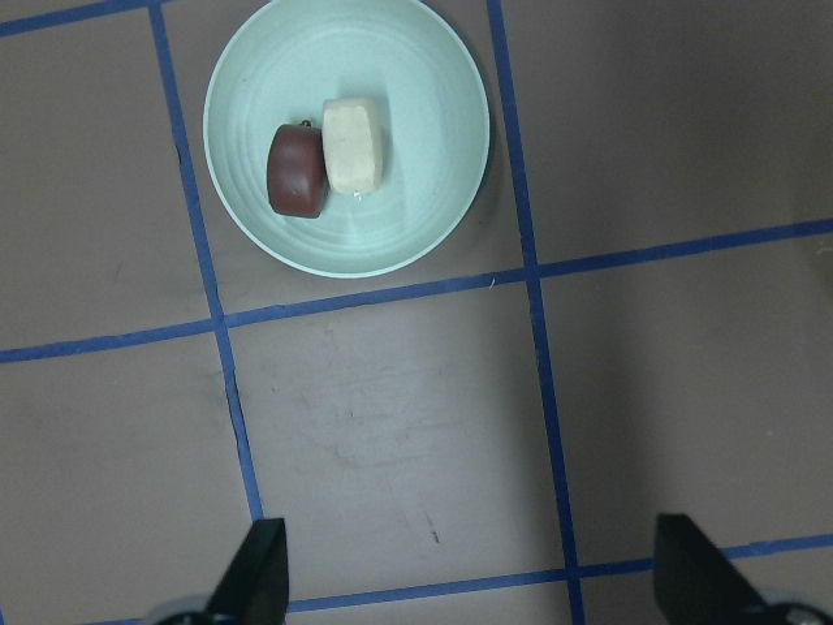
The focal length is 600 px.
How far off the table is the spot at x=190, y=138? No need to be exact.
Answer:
About 0 cm.
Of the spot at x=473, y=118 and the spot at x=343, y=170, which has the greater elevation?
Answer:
The spot at x=343, y=170.
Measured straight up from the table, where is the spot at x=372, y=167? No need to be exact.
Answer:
About 4 cm.
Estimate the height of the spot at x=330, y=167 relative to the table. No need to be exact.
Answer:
About 4 cm.
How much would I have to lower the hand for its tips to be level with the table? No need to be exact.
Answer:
About 30 cm.
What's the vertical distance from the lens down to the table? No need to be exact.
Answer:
About 45 cm.
